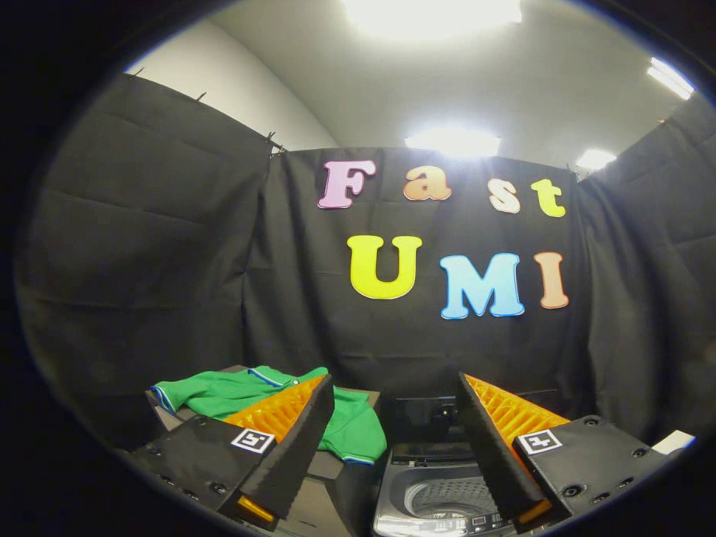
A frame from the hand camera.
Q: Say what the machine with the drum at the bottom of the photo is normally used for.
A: It is normally used for washing clothes.
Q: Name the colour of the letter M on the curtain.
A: The letter M is blue.
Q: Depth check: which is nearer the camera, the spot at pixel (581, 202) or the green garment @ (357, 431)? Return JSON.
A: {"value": "green garment @ (357, 431)"}
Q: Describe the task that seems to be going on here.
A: The gripper seems to be about to load a shirt into a washing machine.
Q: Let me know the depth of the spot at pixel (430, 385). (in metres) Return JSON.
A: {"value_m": 0.896}
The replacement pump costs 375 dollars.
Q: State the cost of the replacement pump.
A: 375 dollars
